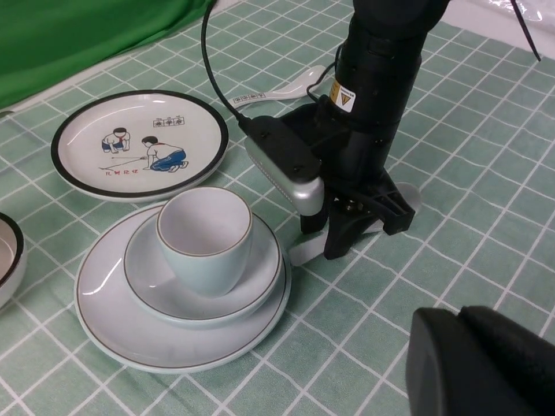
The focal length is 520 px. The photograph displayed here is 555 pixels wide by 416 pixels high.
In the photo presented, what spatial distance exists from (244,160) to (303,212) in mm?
219

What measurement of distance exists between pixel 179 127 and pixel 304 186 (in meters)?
0.292

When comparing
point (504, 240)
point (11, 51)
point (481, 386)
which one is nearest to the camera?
point (481, 386)

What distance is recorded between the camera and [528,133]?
63.4 cm

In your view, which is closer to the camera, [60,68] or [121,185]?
[121,185]

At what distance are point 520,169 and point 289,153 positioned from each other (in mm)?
334

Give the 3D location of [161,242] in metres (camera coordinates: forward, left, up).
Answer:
(0.375, 0.084, -0.025)

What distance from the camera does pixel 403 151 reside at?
604 mm

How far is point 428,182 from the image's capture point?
1.863 feet

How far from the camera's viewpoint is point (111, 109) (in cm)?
61.4

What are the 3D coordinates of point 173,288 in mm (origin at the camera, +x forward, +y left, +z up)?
(432, 87, -67)

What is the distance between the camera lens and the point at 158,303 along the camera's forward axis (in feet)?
1.303

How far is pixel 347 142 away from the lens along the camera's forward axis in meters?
0.398

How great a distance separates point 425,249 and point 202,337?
0.742 feet

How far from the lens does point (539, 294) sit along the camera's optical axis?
469 mm

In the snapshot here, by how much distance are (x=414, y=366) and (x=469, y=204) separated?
0.463m

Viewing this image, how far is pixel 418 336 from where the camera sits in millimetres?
112

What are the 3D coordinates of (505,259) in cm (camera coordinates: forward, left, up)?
(49.6, -21.0, -4.8)

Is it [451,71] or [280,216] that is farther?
[451,71]

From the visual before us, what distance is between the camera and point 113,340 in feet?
1.295

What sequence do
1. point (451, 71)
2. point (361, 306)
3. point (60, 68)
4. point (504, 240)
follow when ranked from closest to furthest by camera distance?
point (361, 306) → point (504, 240) → point (60, 68) → point (451, 71)

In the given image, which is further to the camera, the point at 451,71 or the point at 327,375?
the point at 451,71

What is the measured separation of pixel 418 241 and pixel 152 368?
0.273m
